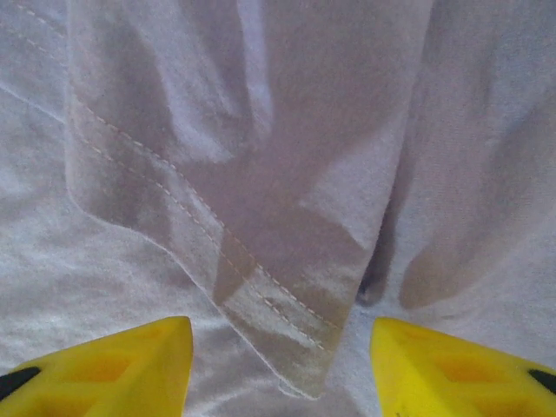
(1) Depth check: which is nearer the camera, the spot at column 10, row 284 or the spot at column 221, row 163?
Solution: spot at column 221, row 163
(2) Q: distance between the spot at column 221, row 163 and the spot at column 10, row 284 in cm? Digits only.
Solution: 9.0
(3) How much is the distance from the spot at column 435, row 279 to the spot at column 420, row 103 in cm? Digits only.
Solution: 5.2
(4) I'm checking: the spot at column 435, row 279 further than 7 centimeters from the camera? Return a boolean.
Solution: True
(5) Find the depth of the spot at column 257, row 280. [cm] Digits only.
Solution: 10.0
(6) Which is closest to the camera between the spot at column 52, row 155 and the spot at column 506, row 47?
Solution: spot at column 506, row 47
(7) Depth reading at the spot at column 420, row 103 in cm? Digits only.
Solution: 8.6
